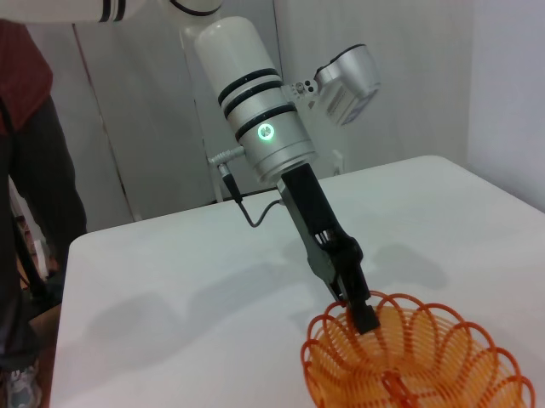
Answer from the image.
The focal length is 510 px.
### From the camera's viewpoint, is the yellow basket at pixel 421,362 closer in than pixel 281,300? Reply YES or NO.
YES

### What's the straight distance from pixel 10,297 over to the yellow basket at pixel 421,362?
123.0 cm

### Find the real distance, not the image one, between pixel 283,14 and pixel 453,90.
113.0 cm

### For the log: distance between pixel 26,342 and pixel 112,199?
83.9 cm

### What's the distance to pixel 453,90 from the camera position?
101.9 cm

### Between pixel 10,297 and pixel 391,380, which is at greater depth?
Pixel 10,297

